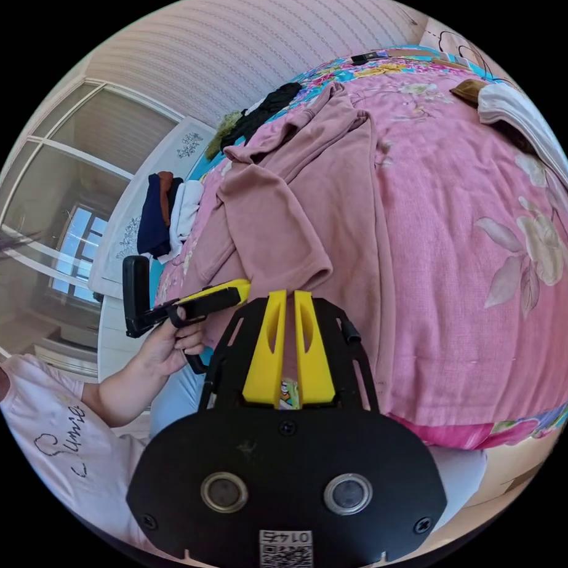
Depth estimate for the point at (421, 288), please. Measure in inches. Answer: about 4.4 inches
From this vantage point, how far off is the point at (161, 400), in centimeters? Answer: about 32.7 centimeters
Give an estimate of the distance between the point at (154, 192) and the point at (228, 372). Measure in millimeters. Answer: about 788 millimeters
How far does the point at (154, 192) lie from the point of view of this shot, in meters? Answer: about 0.526 meters
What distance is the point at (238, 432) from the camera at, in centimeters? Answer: about 4.0 centimeters
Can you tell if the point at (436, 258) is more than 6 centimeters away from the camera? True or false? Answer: true
